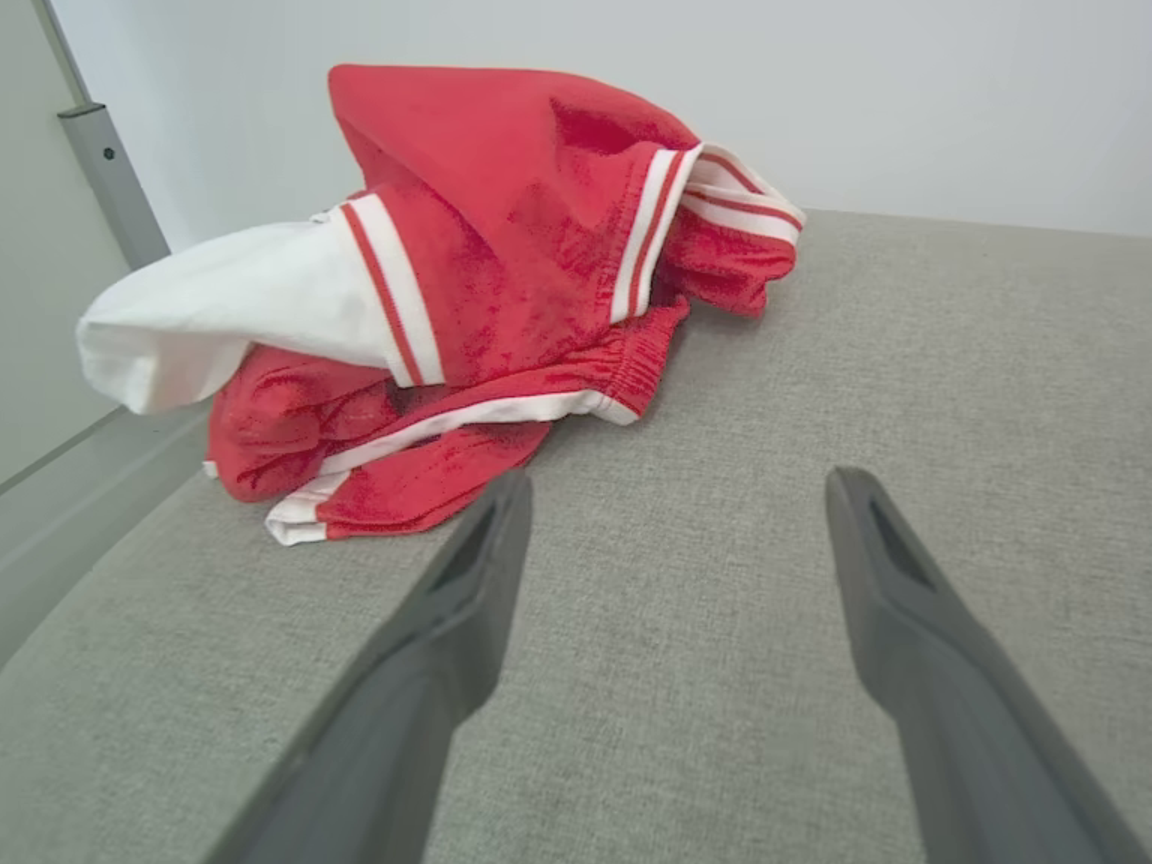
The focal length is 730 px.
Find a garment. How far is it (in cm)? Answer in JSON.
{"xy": [438, 317], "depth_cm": 23.7}
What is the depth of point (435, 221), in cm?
23.8
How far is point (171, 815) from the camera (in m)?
0.189
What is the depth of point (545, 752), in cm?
19.2
